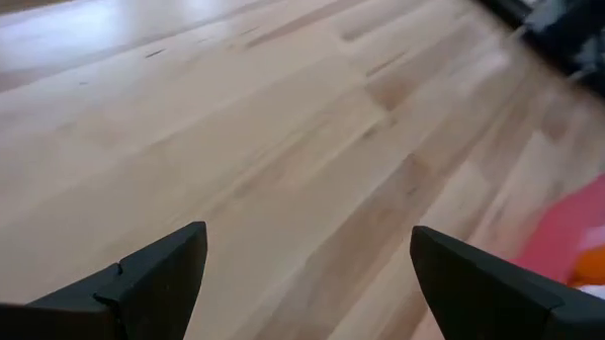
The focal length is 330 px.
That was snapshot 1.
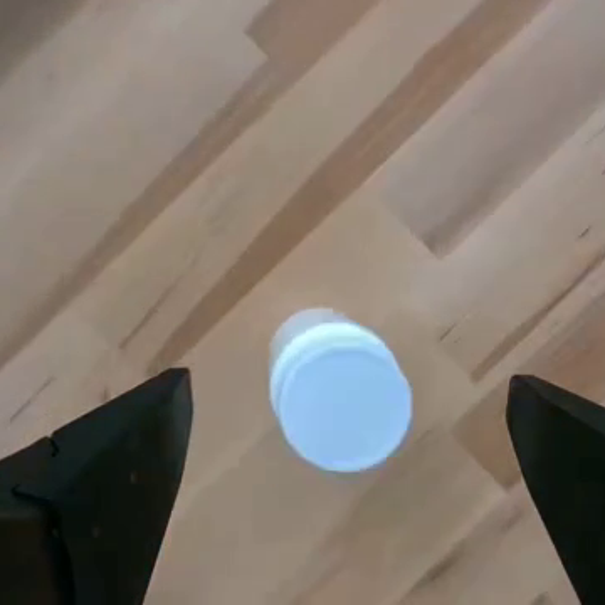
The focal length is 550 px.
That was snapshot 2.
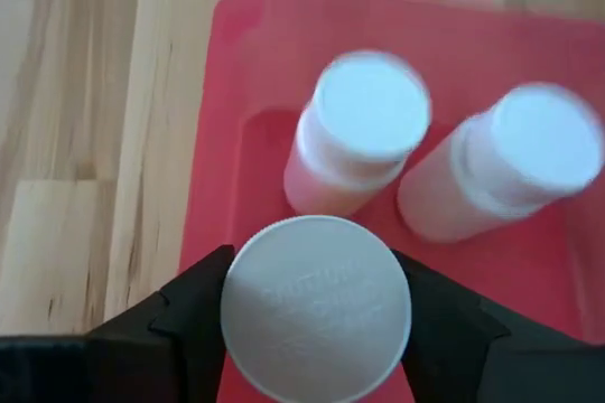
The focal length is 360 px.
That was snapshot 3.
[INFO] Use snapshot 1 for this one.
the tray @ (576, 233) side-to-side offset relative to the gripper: right 8.1 in
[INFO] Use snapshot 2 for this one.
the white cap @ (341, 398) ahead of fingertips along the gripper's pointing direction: 1.2 in
